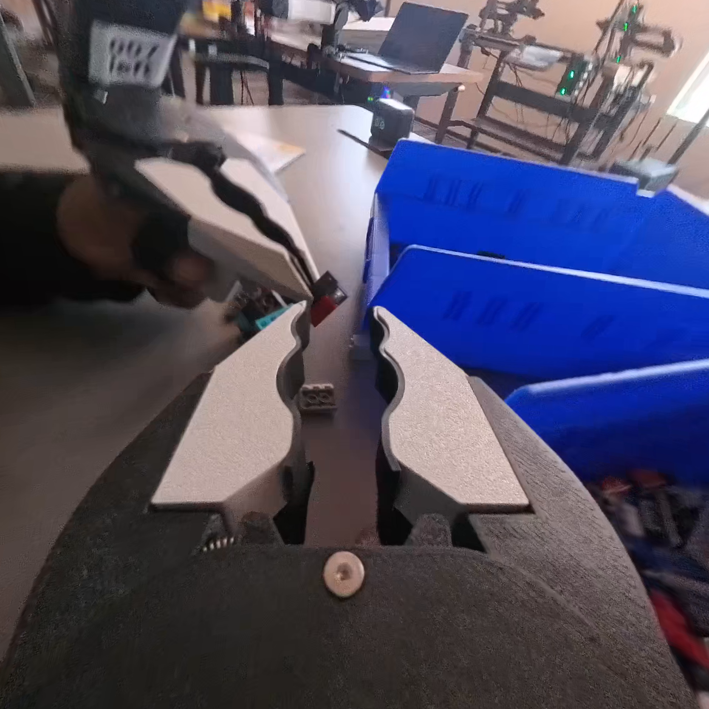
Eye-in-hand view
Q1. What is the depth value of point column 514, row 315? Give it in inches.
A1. Roughly 8.8in

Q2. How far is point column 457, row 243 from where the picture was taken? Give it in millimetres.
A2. Roughly 392mm

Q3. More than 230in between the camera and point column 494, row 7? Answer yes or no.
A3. No

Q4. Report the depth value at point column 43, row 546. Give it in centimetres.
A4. Roughly 15.8cm

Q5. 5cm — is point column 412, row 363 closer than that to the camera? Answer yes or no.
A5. No

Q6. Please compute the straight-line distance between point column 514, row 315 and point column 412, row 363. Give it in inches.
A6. Roughly 6.0in

